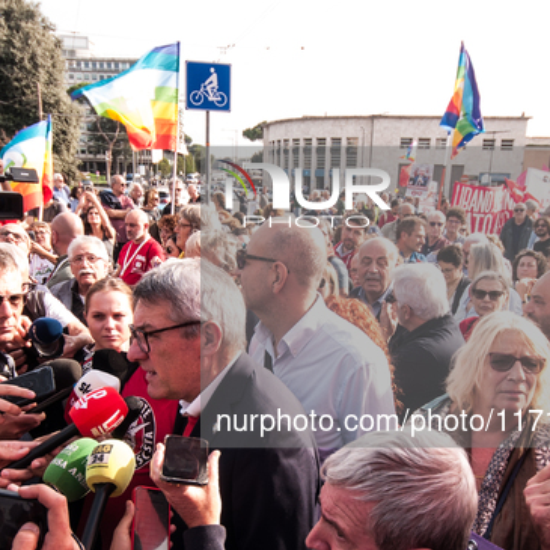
- The microphone windscreen at (x=71, y=469) is how far from the camera?
- 88.9 cm.
